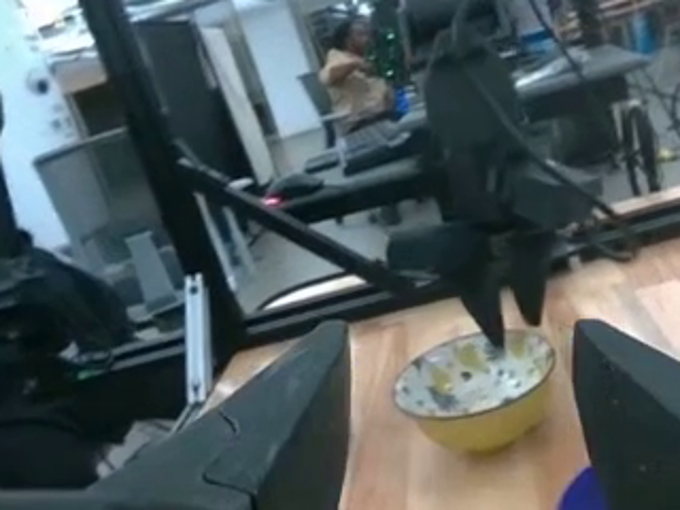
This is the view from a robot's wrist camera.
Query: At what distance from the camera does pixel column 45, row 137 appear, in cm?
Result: That's 402.6 centimetres.
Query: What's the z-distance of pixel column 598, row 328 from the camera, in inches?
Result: It's 3.9 inches away.
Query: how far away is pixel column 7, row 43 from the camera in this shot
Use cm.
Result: About 396.9 centimetres from the camera.
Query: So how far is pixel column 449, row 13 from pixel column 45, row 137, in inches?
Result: Estimated: 156.3 inches.
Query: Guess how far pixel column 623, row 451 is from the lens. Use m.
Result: About 0.086 metres.
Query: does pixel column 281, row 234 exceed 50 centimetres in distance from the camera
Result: Yes
